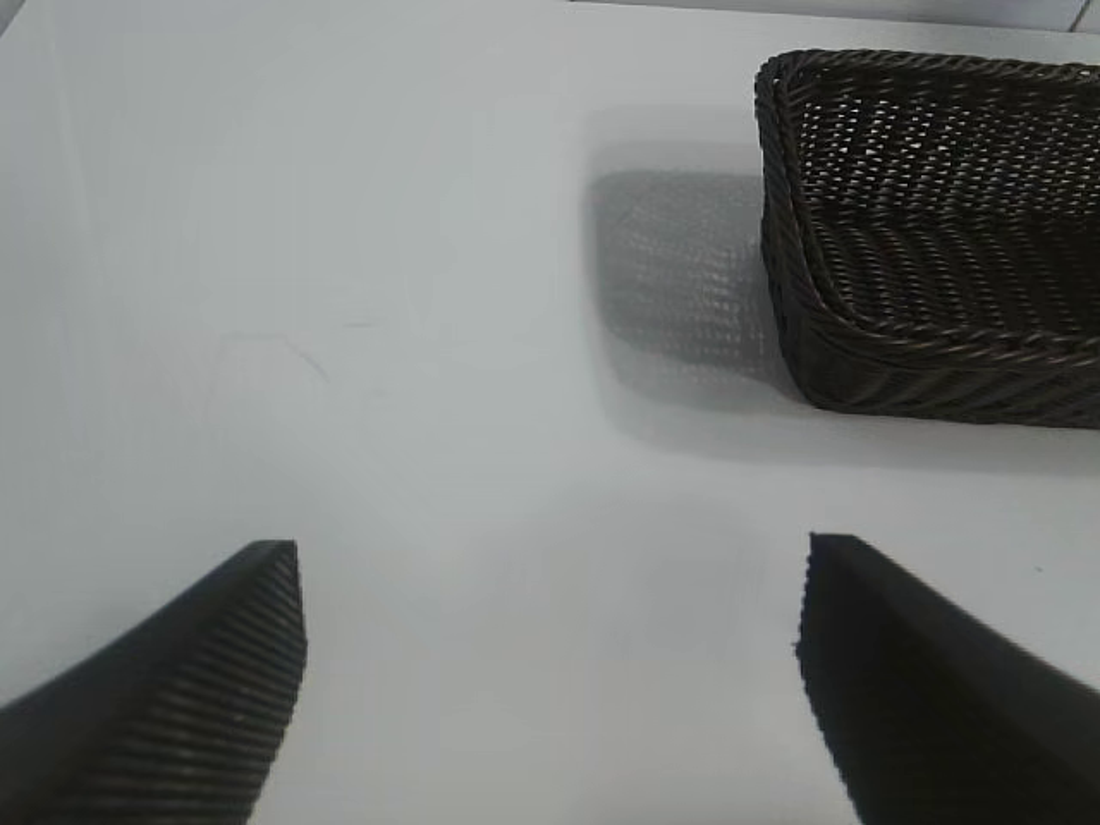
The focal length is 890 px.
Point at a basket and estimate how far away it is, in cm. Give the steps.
Pixel: (930, 241)
Endpoints: (928, 55), (928, 416)
Apparent span = 416 − 55 = 361 px
Real span ≈ 19.3 cm
Depth = focal length × real span / apparent span = 890 × 19.3 / 361 = 47.6 cm
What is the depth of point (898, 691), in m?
0.101
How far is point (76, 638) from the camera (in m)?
0.348
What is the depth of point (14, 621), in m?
0.350
